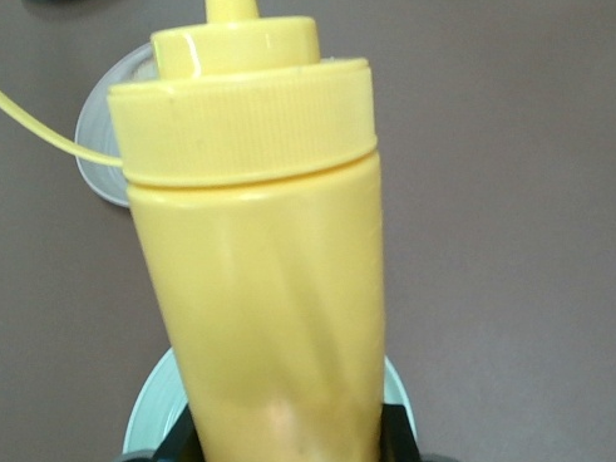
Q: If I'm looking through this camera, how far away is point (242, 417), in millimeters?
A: 103 millimeters
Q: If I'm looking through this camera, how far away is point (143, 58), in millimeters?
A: 506 millimeters
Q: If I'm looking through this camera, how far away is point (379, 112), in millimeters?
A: 432 millimeters
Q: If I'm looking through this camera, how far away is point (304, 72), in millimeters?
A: 83 millimeters
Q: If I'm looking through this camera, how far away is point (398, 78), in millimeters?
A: 443 millimeters
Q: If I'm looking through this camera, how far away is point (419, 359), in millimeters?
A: 335 millimeters
